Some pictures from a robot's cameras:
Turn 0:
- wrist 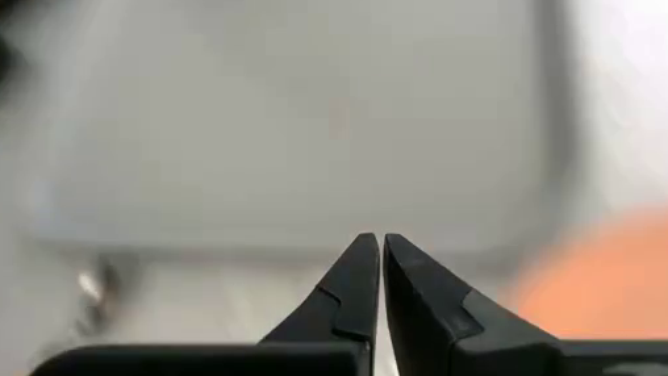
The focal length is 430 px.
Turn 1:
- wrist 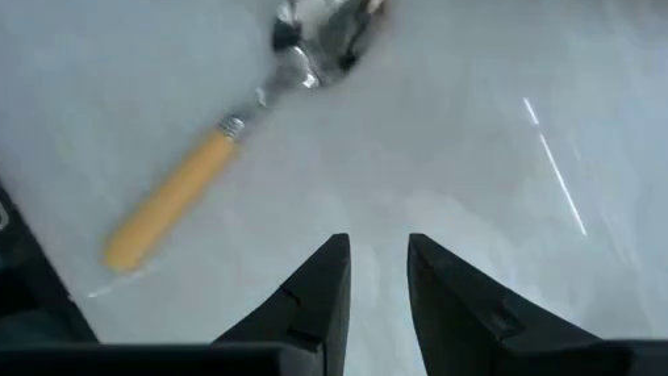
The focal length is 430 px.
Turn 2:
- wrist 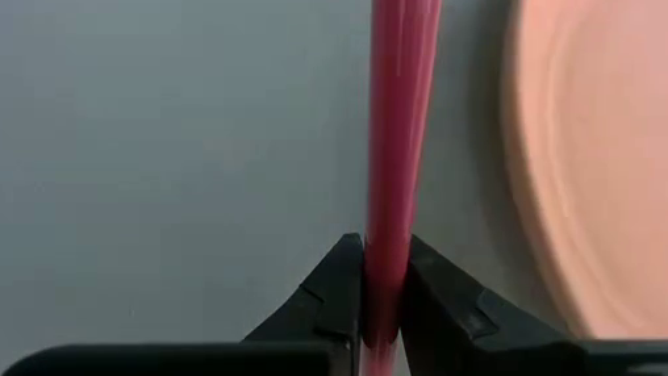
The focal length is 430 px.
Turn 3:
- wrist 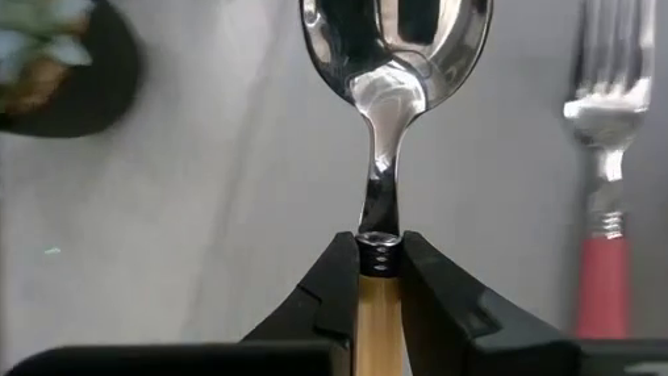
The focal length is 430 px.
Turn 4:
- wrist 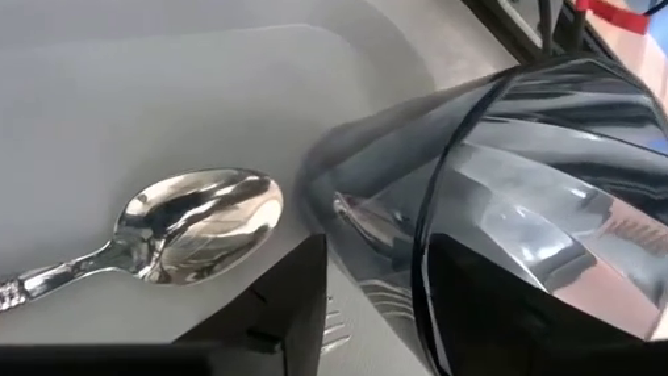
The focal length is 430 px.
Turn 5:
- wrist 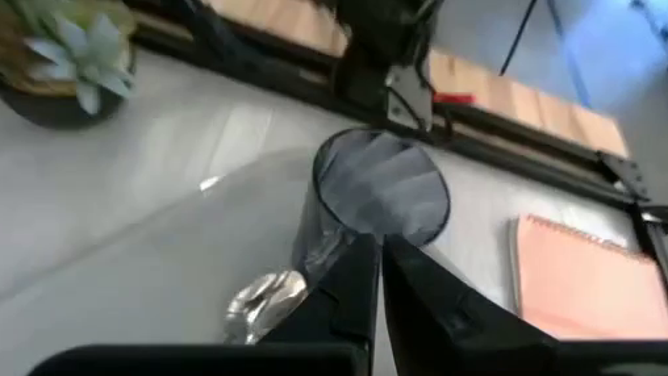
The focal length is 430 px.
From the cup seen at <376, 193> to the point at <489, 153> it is 0.231 m.
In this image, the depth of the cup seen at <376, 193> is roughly 0.284 m.
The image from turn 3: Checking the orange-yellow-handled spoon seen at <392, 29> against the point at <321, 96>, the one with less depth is the orange-yellow-handled spoon seen at <392, 29>.
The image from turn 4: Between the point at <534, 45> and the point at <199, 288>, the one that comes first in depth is the point at <199, 288>.
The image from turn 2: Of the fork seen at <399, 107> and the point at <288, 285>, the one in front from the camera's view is the fork seen at <399, 107>.
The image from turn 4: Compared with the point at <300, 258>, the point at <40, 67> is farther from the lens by 0.066 m.
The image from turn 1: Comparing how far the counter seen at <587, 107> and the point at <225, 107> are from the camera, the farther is the point at <225, 107>.
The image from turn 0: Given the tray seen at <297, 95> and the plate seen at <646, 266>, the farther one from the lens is the tray.
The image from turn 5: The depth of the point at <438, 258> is 0.364 m.
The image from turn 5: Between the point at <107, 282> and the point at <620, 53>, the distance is 3.319 m.
